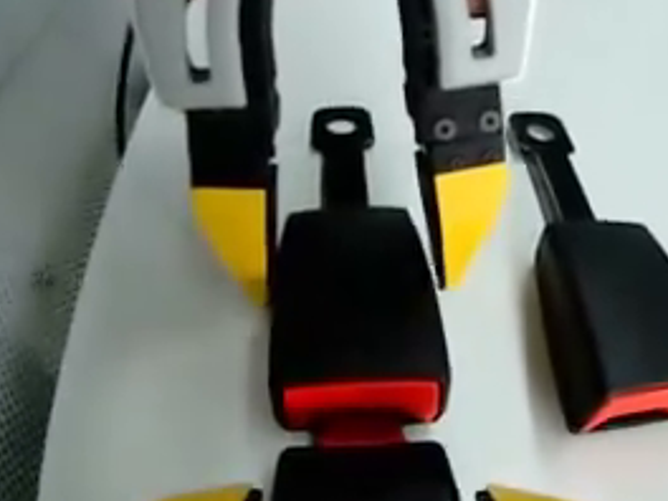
lens-to-spot at pixel (x=132, y=185) distance (centimetres): 22.7
d(the spot at pixel (x=153, y=24), the spot at pixel (x=398, y=320)) (centimetres): 10.1
sensor-to-spot at pixel (x=292, y=39) distance (centimetres): 29.9
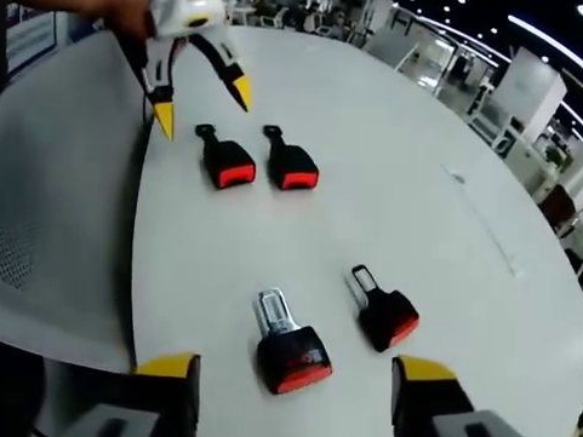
lens-to-spot at pixel (x=403, y=264) distance (centimetres): 28.4
d(the spot at pixel (x=403, y=264), the spot at pixel (x=446, y=220)) (centimetres): 15.6
sensor-to-spot at pixel (x=155, y=419) distance (centimetres): 4.9
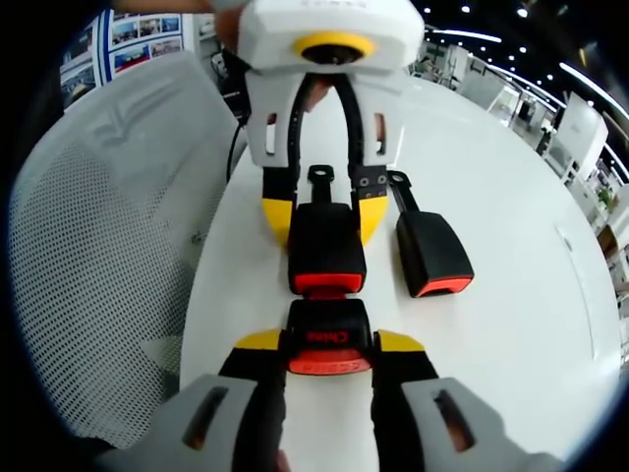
lens-to-spot at pixel (x=397, y=240) distance (centimetres): 17.7
d(the spot at pixel (x=271, y=158), the spot at pixel (x=473, y=177)) (centimetres): 30.8
sensor-to-spot at pixel (x=473, y=177) distance (centimetres): 25.5
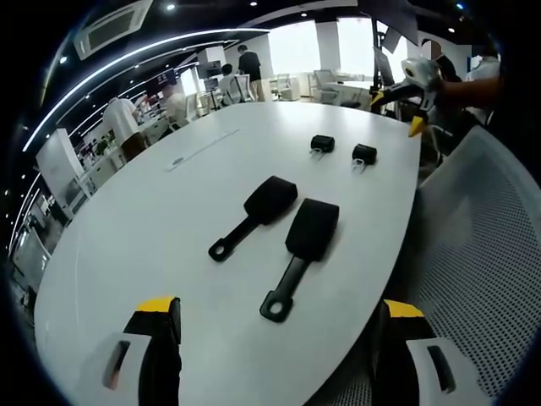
lens-to-spot at pixel (x=164, y=149) distance (centimetres): 62.4
d(the spot at pixel (x=164, y=149), the spot at pixel (x=217, y=129)) (centimetres): 25.7
sensor-to-spot at pixel (x=183, y=330) distance (centimetres): 16.4
